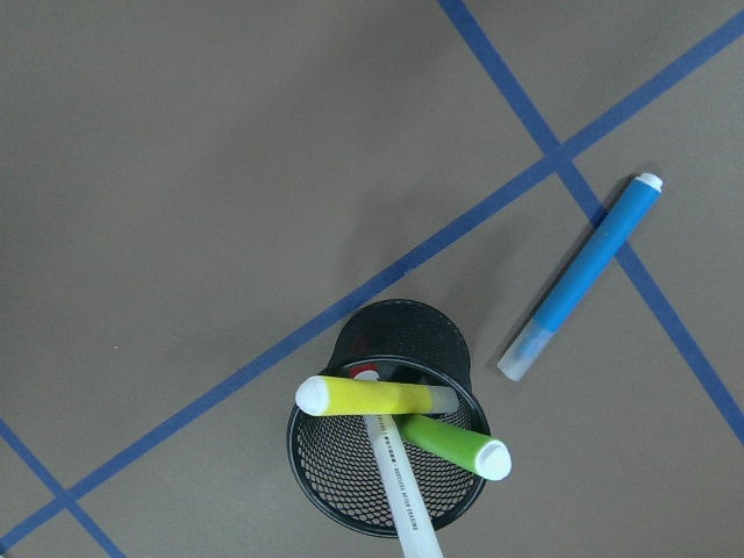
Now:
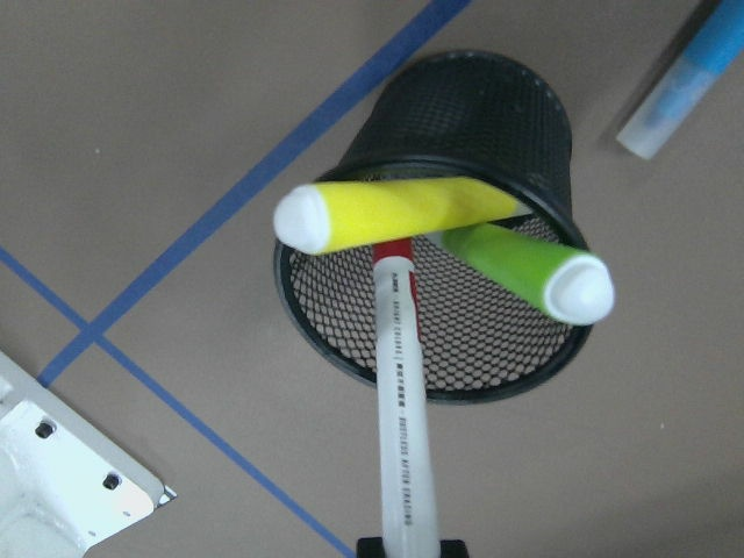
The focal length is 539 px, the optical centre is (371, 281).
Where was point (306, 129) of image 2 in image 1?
[286, 344]
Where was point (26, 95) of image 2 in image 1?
[66, 303]
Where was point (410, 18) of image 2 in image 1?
[365, 281]
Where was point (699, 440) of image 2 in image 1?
out of view
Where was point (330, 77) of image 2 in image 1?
[308, 312]
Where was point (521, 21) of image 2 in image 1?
[435, 290]
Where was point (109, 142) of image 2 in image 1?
[128, 342]
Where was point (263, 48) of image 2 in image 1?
[263, 289]
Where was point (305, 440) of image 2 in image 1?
out of view
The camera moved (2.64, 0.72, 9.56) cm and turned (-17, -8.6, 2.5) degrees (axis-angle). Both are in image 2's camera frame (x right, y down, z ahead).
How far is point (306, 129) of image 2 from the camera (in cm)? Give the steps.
Match in image 1: (286, 344)
Lens distortion: small
Corrected for the turn = (286, 344) rotated by (17, 8.6, -2.5) degrees = (367, 185)
Parallax in x = 367 − 306 = 61 px
Pixels from centre = 367 − 371 = -4 px
Depth = (focal length × move right − pixels from centre × move ahead) ÷ parallax = (539 × 2.64 − (-4) × 9.56) ÷ 61 = (1422.96 − (-38.24)) ÷ 61 = 1461.2 ÷ 61 = 24.0 cm
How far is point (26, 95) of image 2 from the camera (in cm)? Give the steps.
Match in image 1: (66, 303)
Lens distortion: small
Corrected for the turn = (66, 303) rotated by (17, 8.6, -2.5) degrees = (156, 155)
Parallax in x = 156 − 26 = 130 px
Pixels from centre = 156 − 371 = -215 px
Depth = (focal length × move right − pixels from centre × move ahead) ÷ parallax = (539 × 2.64 − (-215) × 9.56) ÷ 130 = (1422.96 − (-2055.4)) ÷ 130 = 3478.36 ÷ 130 = 26.8 cm
